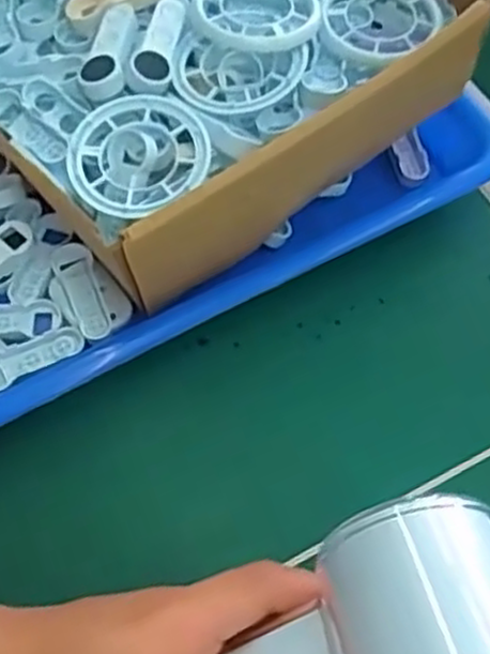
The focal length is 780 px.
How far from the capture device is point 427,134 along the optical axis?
39.4 centimetres

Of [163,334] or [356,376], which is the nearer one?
[163,334]

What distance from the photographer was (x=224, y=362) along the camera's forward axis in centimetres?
36.0

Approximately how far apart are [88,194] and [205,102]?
64 mm

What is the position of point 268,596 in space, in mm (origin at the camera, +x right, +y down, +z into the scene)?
(7, 84, 249)

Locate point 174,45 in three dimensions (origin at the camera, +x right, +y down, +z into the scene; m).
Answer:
(-0.031, -0.123, 0.336)

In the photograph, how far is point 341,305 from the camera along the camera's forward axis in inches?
14.64

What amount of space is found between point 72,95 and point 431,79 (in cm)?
15.2

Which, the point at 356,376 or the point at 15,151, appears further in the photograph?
the point at 356,376

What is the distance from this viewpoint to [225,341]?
0.362 metres

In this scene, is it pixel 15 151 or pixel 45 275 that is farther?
pixel 45 275

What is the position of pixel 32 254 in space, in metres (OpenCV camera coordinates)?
(-0.101, -0.035, 0.364)

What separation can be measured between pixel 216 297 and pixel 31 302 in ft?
0.290

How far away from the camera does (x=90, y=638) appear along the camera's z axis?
0.241 metres

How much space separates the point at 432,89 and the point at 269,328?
0.414 ft

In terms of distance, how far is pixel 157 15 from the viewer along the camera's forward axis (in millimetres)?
340

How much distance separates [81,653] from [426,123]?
28.7 cm

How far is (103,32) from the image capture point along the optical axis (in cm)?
33.8

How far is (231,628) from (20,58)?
0.258 m

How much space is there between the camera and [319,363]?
0.365 meters

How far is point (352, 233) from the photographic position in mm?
356
